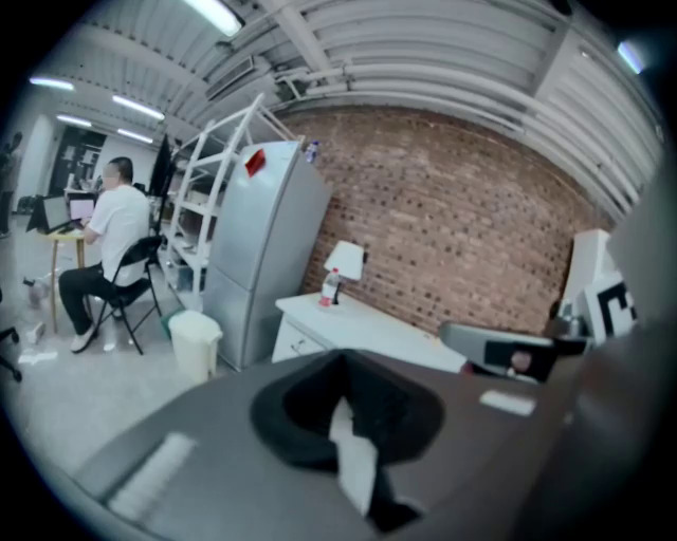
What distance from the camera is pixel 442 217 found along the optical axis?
96.9cm

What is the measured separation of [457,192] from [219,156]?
1.747 metres

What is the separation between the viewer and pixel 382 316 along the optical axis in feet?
3.186

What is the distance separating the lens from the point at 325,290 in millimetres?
726

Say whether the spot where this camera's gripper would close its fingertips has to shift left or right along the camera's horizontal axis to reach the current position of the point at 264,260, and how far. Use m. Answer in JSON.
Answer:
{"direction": "left", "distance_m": 0.411}

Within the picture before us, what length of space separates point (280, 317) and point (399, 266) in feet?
3.174

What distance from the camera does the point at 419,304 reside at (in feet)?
3.385

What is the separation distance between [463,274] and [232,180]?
1.676 metres

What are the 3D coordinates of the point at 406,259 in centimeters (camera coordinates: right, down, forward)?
(47.5, -7.2, 106.2)

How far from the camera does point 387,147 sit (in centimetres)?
108.7

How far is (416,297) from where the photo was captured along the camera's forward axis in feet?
3.410

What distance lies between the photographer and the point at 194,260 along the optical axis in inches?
39.66

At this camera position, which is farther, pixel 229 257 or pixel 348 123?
pixel 348 123

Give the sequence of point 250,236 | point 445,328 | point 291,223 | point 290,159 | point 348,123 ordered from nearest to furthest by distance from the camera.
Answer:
1. point 445,328
2. point 290,159
3. point 250,236
4. point 291,223
5. point 348,123

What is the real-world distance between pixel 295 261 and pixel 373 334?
2.327ft

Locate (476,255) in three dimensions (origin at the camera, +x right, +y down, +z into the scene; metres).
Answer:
(0.944, -0.100, 0.892)

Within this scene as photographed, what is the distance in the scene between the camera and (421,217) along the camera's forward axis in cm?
102.1

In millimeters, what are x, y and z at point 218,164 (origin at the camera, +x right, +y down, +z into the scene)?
(-1023, -903, 1023)

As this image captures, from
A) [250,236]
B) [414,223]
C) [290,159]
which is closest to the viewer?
[290,159]

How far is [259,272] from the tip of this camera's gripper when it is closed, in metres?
0.840

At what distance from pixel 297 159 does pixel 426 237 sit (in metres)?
0.946

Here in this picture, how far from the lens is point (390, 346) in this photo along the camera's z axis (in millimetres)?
644

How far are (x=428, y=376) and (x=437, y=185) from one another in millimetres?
1311

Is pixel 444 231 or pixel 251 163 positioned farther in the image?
pixel 444 231

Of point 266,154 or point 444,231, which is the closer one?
point 266,154

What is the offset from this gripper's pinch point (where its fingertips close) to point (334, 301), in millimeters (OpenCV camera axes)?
(-29, 131, 796)

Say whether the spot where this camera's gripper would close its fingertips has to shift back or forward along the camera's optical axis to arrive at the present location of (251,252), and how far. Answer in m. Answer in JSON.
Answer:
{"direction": "forward", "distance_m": 0.670}
